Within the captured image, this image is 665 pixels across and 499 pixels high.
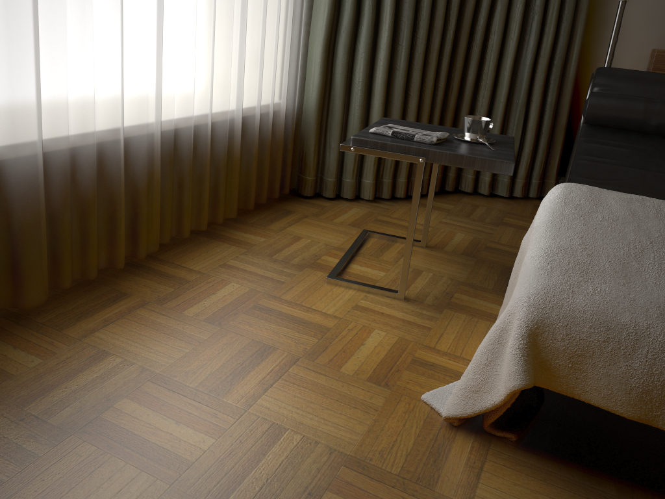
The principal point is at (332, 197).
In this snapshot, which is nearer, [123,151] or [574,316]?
[574,316]

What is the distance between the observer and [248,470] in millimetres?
1146

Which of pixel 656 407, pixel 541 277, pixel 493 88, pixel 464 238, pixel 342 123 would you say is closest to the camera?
pixel 656 407

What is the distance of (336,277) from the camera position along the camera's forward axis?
2.00 metres

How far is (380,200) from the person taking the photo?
3.00 metres

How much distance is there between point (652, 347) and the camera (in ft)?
3.65

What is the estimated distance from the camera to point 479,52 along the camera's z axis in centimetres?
300

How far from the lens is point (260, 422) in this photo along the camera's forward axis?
4.21 feet

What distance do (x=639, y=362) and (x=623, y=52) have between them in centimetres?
262

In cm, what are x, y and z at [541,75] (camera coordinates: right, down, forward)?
(113, -66, 309)

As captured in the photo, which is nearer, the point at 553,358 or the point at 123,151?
the point at 553,358

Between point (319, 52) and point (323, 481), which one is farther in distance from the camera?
point (319, 52)

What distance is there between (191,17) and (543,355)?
58.7 inches

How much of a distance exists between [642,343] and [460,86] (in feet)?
7.10

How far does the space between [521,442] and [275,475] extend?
57cm

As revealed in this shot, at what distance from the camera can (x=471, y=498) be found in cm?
114

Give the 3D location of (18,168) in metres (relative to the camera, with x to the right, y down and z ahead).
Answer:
(-0.79, -0.07, 1.45)

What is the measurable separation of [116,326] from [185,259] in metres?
0.49

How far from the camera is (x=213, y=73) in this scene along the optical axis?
2.15 metres

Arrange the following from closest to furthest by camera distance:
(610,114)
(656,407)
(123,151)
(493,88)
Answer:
1. (656,407)
2. (123,151)
3. (610,114)
4. (493,88)

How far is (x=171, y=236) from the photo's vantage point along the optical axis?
2143 millimetres

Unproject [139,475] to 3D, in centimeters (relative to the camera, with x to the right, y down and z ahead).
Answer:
(-37, 54, 110)

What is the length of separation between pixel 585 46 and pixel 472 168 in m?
2.00
